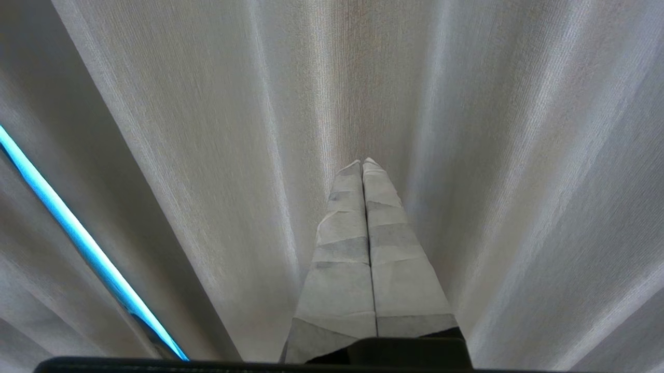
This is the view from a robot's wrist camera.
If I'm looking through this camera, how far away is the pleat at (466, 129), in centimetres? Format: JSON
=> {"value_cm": 61.9}
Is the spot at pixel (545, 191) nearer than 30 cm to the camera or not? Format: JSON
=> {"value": false}
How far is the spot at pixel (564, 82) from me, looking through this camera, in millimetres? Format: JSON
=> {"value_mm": 543}
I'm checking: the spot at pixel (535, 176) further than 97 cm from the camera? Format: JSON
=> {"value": false}
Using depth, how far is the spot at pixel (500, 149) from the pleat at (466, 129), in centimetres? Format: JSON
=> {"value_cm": 7.7}
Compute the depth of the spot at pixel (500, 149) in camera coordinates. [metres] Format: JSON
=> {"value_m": 0.628}
